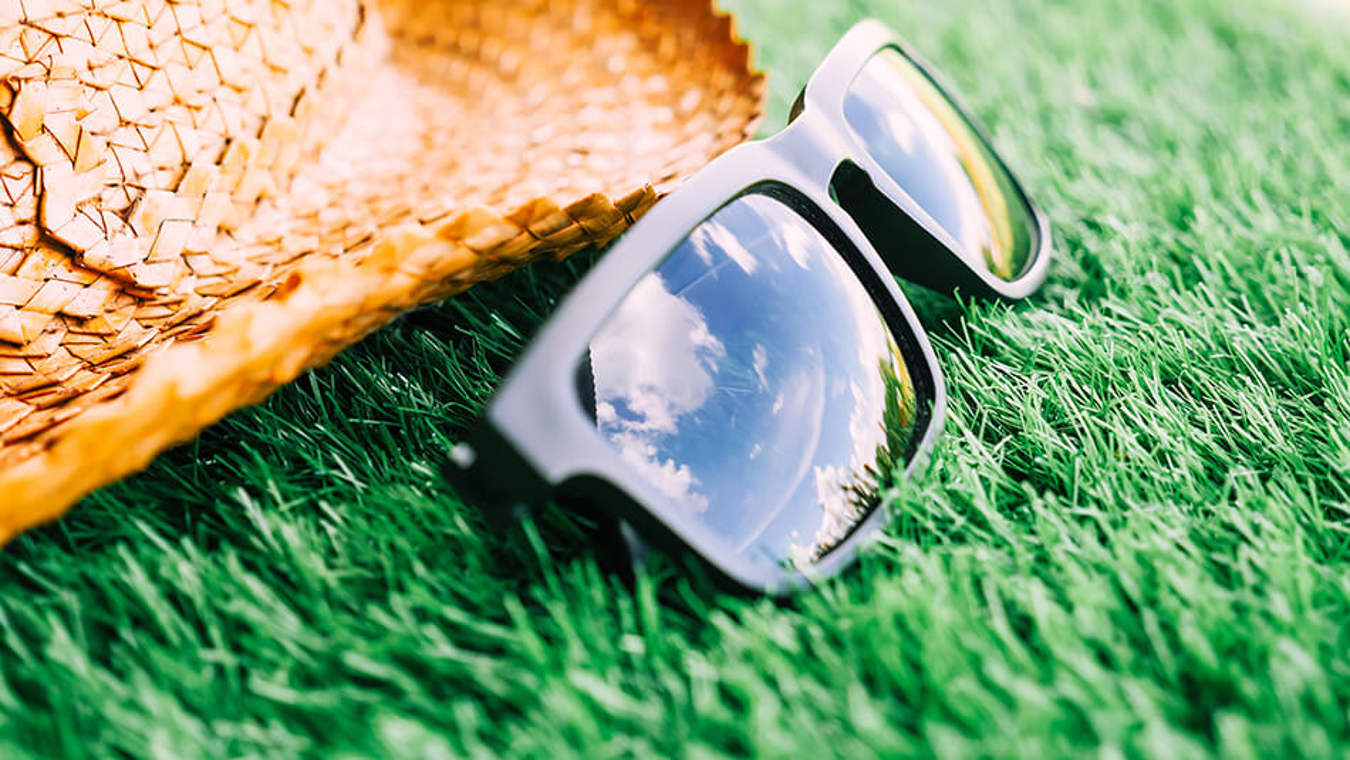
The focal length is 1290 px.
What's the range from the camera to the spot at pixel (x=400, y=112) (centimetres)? 24.3 cm
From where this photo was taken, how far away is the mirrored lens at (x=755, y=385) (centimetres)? 19.1 cm
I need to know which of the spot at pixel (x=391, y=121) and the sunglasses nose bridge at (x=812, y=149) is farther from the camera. The spot at pixel (x=391, y=121)
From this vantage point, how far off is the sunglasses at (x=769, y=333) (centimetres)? 19.5 cm
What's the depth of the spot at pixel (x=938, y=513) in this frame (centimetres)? 19.2 cm
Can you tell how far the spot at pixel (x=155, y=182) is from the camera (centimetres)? 19.0 cm
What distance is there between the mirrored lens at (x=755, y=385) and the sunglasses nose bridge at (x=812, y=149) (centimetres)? 4.3 cm
